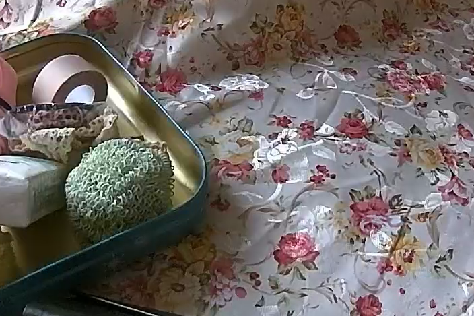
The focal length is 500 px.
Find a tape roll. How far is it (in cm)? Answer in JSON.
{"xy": [66, 77], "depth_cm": 30.4}
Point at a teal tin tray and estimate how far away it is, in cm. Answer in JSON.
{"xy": [54, 244], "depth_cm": 26.4}
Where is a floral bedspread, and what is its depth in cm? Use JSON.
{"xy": [466, 110], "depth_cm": 35.5}
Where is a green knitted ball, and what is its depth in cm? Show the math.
Position in the image: (122, 183)
Edges: (67, 205), (170, 163)
Size in the image = √((170 − 67)² + (205 − 163)²) = 111 px
Real size ≈ 5.9 cm
Depth = focal length × real size ÷ size in the image = 500 × 5.9 ÷ 111 = 26.6 cm
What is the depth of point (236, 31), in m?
0.37
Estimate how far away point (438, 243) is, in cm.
27.9
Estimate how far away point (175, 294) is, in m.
0.27
